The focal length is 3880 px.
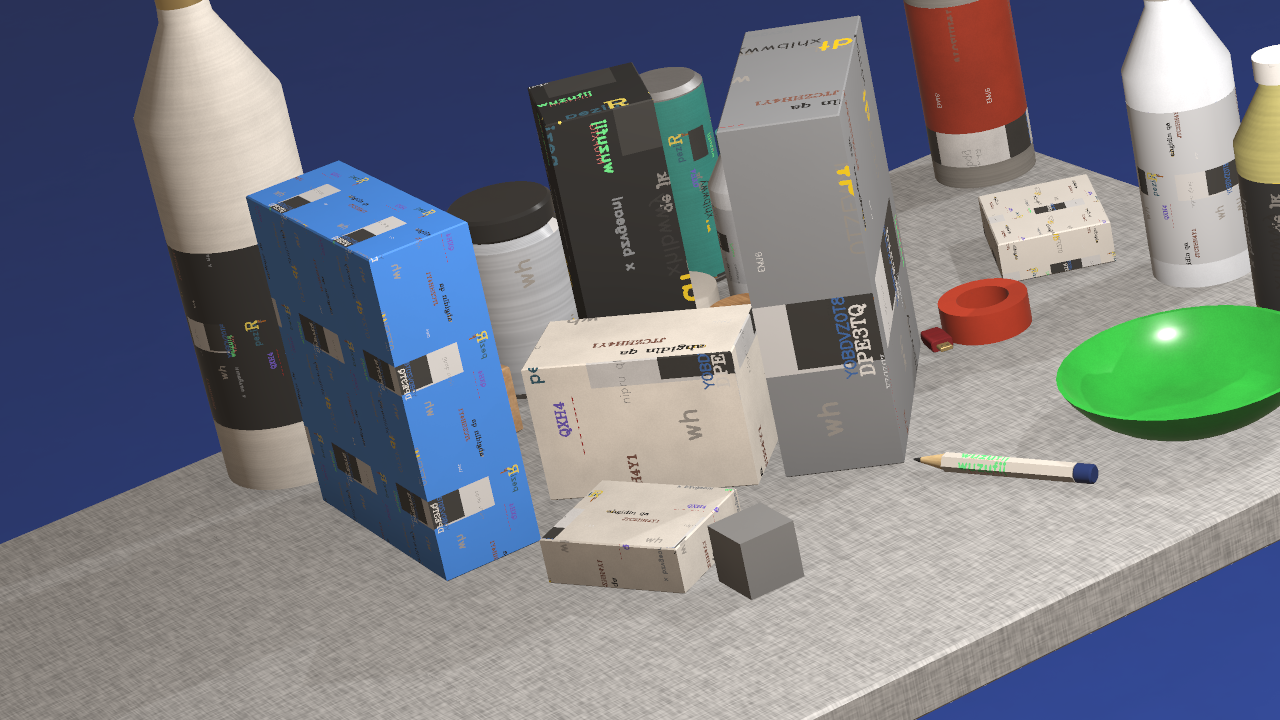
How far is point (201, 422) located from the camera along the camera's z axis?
164.84 inches

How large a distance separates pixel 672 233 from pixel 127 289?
2447 mm

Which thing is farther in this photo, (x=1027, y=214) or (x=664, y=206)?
(x=1027, y=214)

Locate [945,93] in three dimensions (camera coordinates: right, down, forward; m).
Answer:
(0.198, -0.172, 2.507)

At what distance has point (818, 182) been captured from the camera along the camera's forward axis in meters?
2.109

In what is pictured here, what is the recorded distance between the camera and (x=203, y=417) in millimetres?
4199

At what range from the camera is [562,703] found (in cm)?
199.5

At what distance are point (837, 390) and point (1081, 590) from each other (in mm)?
222

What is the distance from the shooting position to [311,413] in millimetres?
2243

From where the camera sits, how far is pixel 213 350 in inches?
89.89

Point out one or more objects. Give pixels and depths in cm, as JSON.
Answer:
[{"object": "cube", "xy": [756, 551], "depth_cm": 205.1}]

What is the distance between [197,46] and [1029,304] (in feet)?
1.694

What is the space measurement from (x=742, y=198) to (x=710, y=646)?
0.258 metres

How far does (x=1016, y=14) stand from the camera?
4.869 m

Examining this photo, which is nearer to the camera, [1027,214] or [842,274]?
[842,274]

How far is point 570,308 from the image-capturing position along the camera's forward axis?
234.9 cm

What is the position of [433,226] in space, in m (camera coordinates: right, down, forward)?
(-0.112, -0.072, 2.101)
